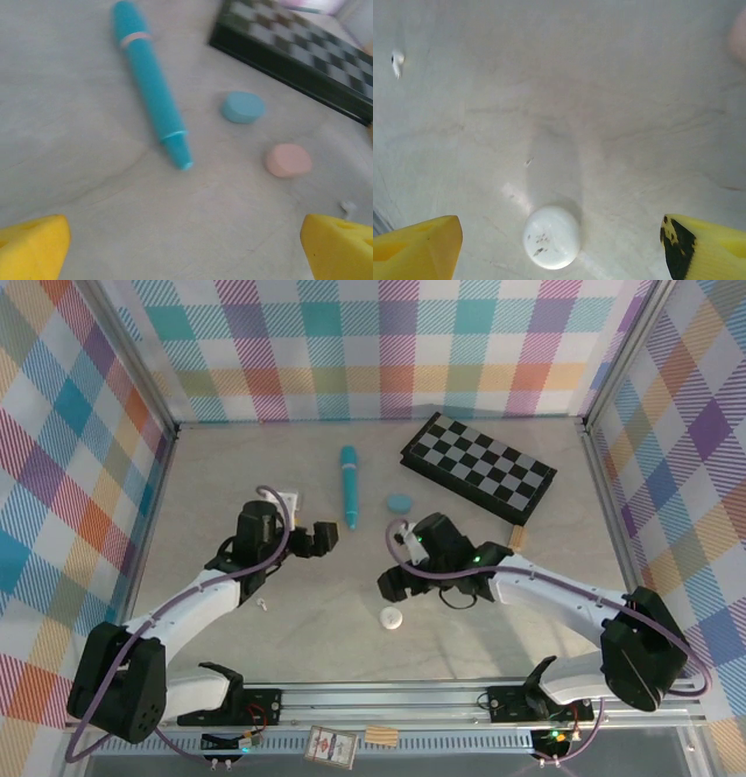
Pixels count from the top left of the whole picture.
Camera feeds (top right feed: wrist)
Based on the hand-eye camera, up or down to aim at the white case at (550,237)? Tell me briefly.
Needs to go down.

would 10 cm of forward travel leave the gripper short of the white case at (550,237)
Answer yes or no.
no

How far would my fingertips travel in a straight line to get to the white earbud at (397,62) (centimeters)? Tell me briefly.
About 32.1 cm from the white earbud at (397,62).

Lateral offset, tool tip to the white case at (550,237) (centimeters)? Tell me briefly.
0.6 cm to the left, more or less.

